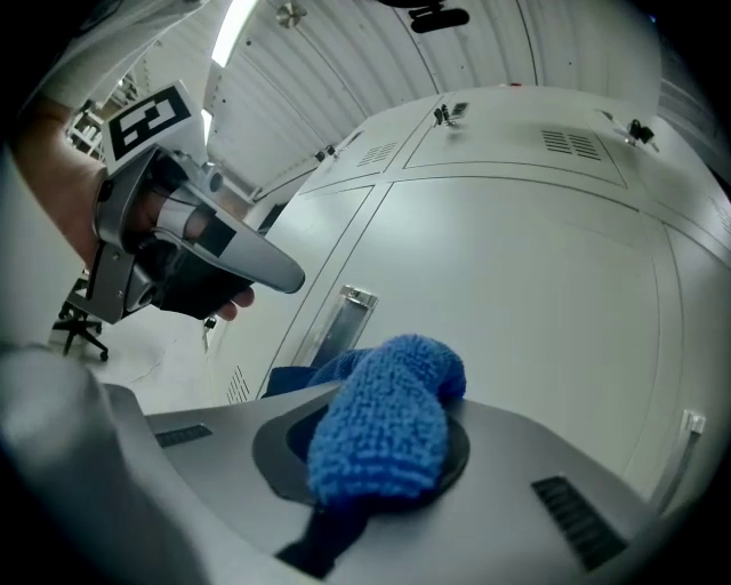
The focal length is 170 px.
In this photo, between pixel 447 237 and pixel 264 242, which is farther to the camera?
pixel 447 237

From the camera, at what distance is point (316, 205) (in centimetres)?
28.4

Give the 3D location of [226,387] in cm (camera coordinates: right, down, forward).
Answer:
(-23.2, 16.0, 21.7)

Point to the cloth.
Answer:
(383, 417)

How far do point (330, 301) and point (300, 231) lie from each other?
169 mm

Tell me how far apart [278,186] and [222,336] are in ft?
11.466

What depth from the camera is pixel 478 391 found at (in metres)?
0.079

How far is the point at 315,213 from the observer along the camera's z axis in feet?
0.887

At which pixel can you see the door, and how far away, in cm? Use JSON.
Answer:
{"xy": [525, 297], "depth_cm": 8.3}

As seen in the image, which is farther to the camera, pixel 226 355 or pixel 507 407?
pixel 226 355

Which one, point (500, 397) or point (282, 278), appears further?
point (282, 278)

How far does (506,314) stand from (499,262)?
0.037 m

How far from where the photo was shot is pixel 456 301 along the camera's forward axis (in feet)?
0.347

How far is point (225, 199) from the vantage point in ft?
9.743

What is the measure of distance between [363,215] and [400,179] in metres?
0.067

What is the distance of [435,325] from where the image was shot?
107mm

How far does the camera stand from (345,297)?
15.5 cm

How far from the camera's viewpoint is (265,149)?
7.107ft

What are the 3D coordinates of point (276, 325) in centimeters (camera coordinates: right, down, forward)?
(-11.1, 4.2, 19.7)
